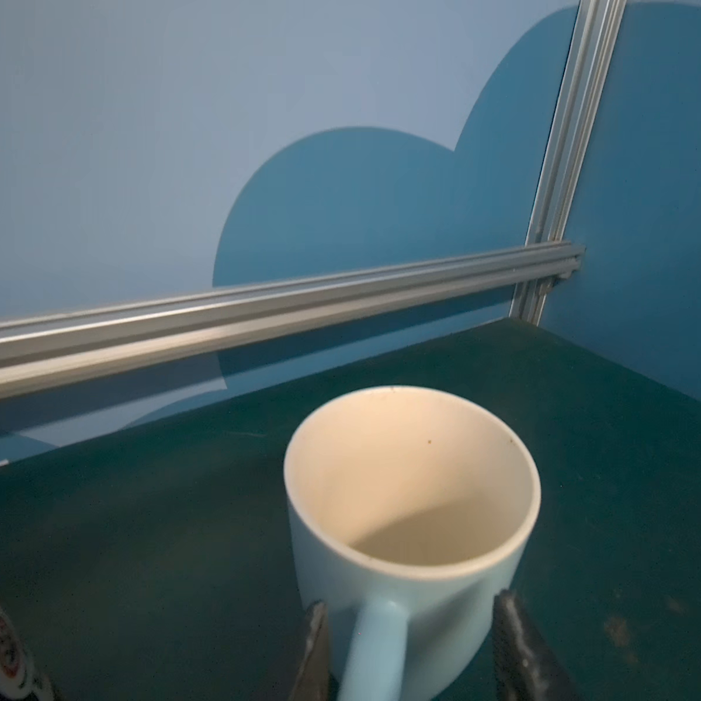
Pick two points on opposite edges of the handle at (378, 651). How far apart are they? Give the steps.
Physical size ~ 1.2 cm
Endpoints: (349, 648), (404, 655)
Size in pixels = sqrt((404 - 349)**2 + (655 - 648)**2) = 55 px
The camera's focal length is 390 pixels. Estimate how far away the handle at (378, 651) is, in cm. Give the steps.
Depth = focal length * physical size / size in pixels = 390 * 1.2 / 55 = 8.5 cm
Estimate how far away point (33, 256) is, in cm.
21.9
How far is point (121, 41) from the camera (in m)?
0.21
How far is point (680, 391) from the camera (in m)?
0.45
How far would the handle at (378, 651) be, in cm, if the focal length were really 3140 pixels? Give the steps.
Depth = focal length * physical size / size in pixels = 3140 * 1.2 / 55 = 68.5 cm
